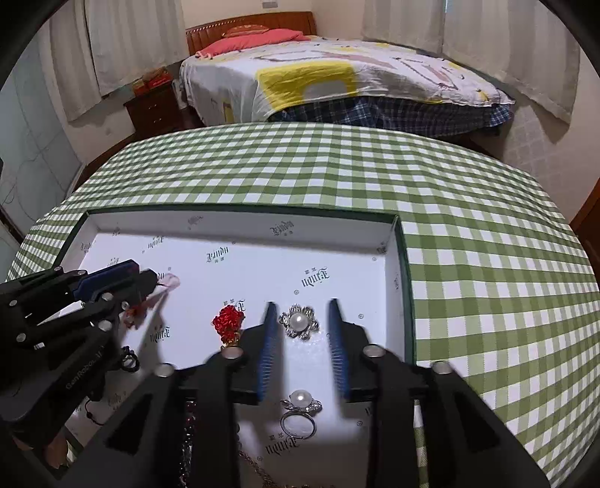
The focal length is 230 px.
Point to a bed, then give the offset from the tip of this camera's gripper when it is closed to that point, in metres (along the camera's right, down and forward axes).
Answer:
(338, 75), offset (0.071, -0.393, 0.235)

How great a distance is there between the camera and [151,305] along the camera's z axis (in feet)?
0.476

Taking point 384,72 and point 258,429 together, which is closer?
point 258,429

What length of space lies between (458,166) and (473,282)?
205 mm

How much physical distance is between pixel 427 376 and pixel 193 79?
4.887 ft

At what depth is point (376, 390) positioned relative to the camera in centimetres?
6.2

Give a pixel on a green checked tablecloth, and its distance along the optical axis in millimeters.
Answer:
(469, 225), 175 millimeters

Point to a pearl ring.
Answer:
[300, 409]

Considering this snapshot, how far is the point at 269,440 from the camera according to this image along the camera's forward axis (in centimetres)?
9.3

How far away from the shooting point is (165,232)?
18.4 centimetres

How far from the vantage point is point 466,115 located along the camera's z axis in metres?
0.620

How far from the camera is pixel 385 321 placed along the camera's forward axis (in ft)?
0.428

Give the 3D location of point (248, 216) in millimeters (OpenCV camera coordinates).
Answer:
(-38, -25, 157)

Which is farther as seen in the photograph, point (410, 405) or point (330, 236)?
point (330, 236)

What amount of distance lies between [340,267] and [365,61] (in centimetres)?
56.2

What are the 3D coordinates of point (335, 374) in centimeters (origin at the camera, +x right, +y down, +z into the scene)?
(1.8, 6.9, 11.5)

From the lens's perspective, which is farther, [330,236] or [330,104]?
[330,104]

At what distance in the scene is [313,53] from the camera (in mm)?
471

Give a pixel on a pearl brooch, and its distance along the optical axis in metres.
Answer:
[299,322], 0.134 metres

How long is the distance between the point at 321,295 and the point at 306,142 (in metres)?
0.232

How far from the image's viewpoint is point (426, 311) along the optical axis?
0.134 metres
